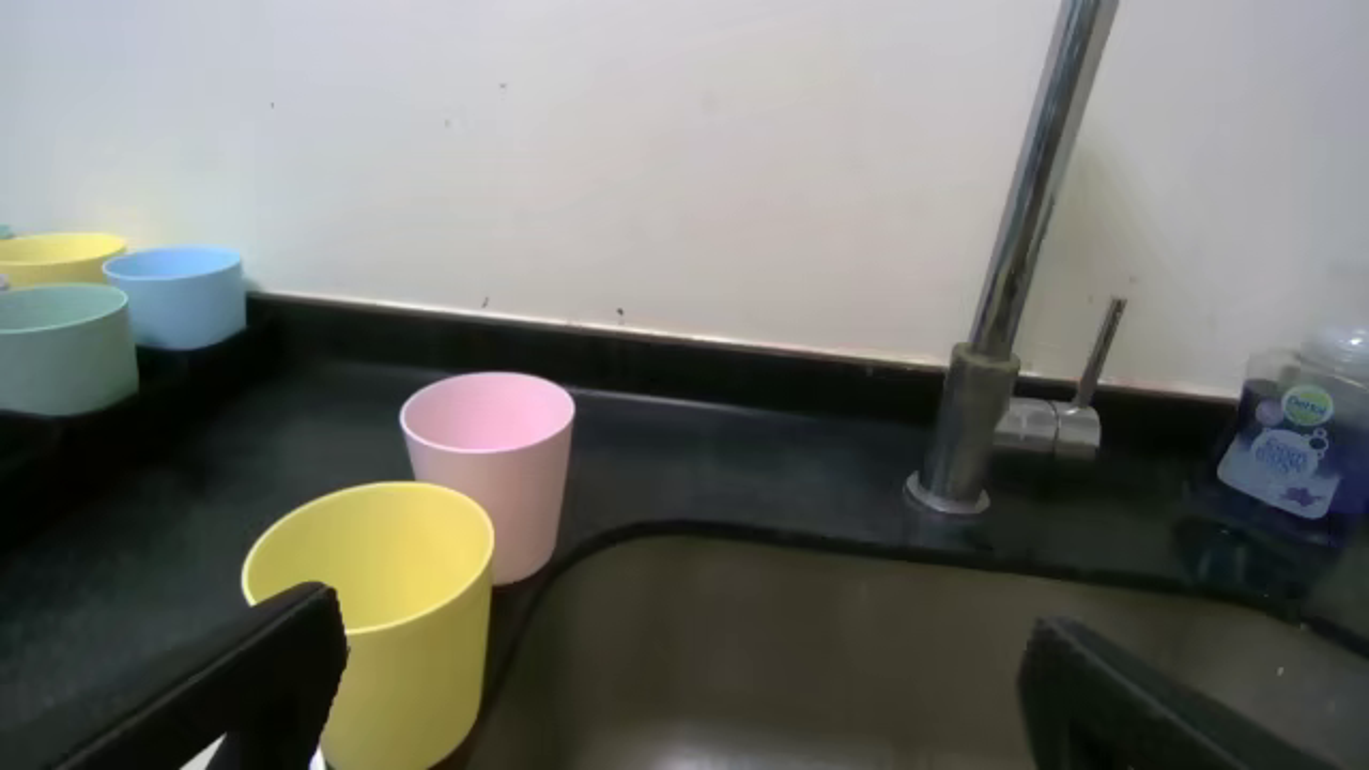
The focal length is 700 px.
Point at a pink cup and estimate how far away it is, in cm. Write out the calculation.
Pixel: (488, 471)
Opposite edges: (420, 479), (565, 479)
Span in the image = 565 − 420 = 145 px
Actual span ≈ 6.2 cm
Distance from the camera = focal length × actual span / span in the image = 700 × 6.2 / 145 = 29.9 cm
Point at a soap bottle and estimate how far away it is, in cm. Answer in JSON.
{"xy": [1295, 458], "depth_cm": 42.4}
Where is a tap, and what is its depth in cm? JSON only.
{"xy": [1006, 321], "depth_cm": 38.6}
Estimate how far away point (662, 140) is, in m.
0.456
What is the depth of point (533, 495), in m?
0.309
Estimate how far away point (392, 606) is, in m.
0.270
